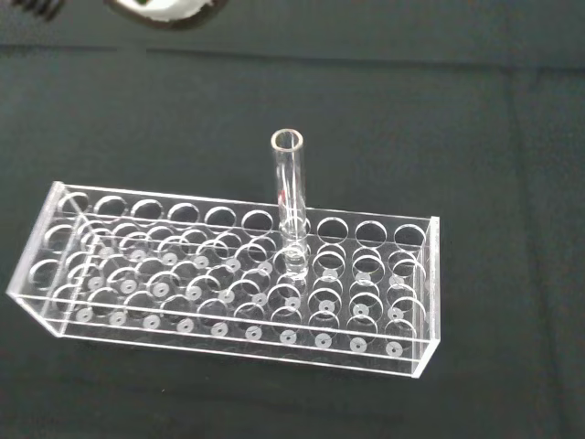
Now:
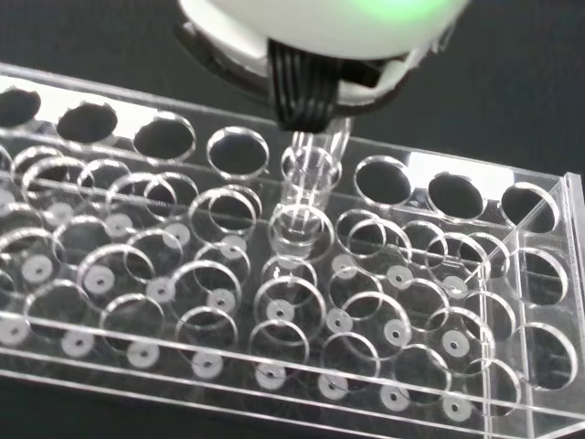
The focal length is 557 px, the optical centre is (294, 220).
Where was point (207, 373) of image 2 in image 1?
[253, 338]
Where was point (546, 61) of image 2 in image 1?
[464, 120]
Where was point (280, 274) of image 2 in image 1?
[289, 280]
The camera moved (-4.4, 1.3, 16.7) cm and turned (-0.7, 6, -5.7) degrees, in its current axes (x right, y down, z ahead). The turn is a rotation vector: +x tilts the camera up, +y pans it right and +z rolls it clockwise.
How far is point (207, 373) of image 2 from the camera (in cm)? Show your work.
Match in image 1: (253, 338)
Lens distortion: small
Corrected for the turn = (253, 338) rotated by (0.7, -6, 5.7) degrees = (183, 325)
Disparity in y = 325 - 373 = -48 px
Pixels from centre = 325 - 220 = 105 px
Depth = (focal length × move down - pixels from centre × move ahead) / disparity = (557 × 1.3 - 105 × 16.7) / (-48) = (724.1 - 1753.5) / (-48) = -1029.4 / (-48) = 21.4 cm
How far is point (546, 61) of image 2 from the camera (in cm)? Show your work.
Match in image 1: (464, 120)
Lens distortion: small
Corrected for the turn = (464, 120) rotated by (0.7, -6, 5.7) degrees = (411, 130)
Disparity in x = 411 - 546 = -135 px
Pixels from centre = 411 - 294 = 117 px
Depth = (focal length × move right - pixels from centre × move ahead) / disparity = (557 × (-4.4) - 117 × 16.7) / (-135) = (-2450.8 - 1953.9) / (-135) = -4404.7 / (-135) = 32.6 cm
